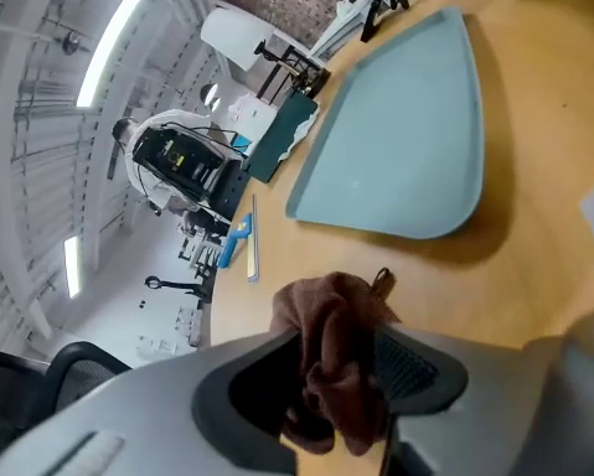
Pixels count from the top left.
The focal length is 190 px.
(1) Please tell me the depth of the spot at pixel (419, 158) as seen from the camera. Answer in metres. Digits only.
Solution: 0.138
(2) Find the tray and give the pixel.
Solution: (399, 133)
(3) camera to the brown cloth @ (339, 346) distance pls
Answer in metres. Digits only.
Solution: 0.105
